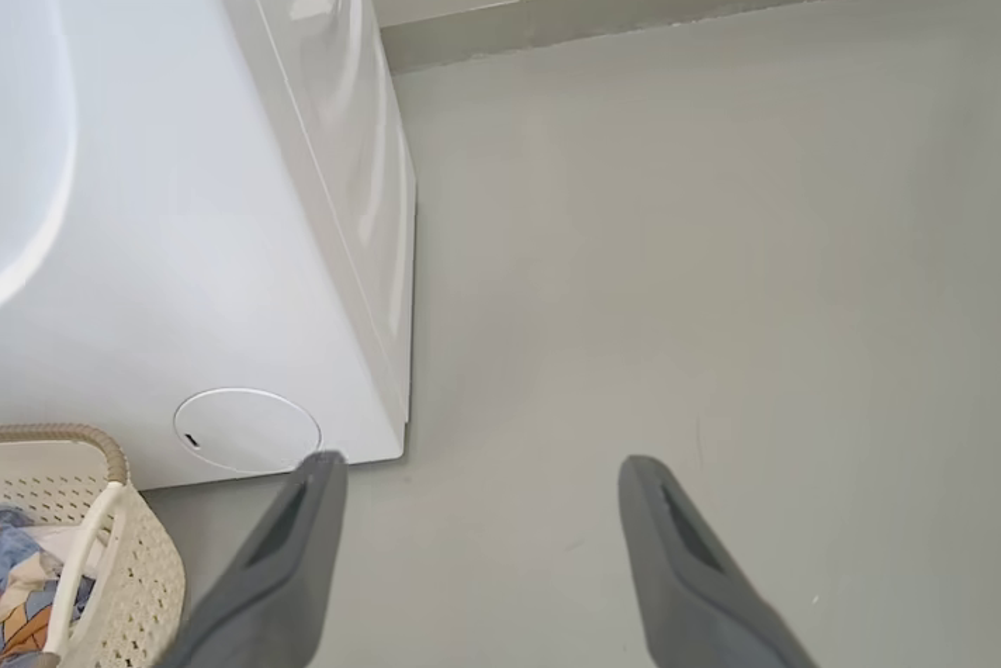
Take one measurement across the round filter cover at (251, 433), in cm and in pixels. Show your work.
True span ≈ 10.6 cm
Endpoints: (175, 433), (319, 433)
Span in the image = 319 − 175 = 144 px
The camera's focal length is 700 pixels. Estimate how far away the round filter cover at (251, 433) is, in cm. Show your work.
Distance from the camera = focal length × true span / span in the image = 700 × 10.6 / 144 = 51.5 cm
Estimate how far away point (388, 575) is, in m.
0.498
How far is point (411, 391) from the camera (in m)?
0.615
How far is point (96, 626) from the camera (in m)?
0.391
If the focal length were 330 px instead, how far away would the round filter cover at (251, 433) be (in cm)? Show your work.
Distance from the camera = focal length × true span / span in the image = 330 × 10.6 / 144 = 24.3 cm
